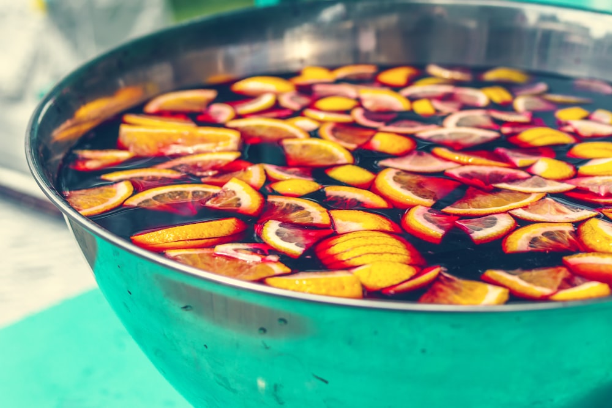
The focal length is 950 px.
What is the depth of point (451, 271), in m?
0.47
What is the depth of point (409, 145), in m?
0.59
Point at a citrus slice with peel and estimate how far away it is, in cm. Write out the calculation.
Location: (226, 265)
Endpoints: (164, 254), (289, 272)
Apparent size = √((289 − 164)² + (272 − 254)²) = 126 px
Physical size ≈ 6.2 cm
Depth = focal length × physical size / apparent size = 950 × 6.2 / 126 = 46.7 cm
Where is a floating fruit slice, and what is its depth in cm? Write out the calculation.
Location: (177, 139)
Endpoints: (118, 139), (239, 139)
Apparent size = 239 − 118 = 121 px
Physical size ≈ 7.7 cm
Depth = focal length × physical size / apparent size = 950 × 7.7 / 121 = 60.5 cm
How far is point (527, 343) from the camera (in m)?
0.39
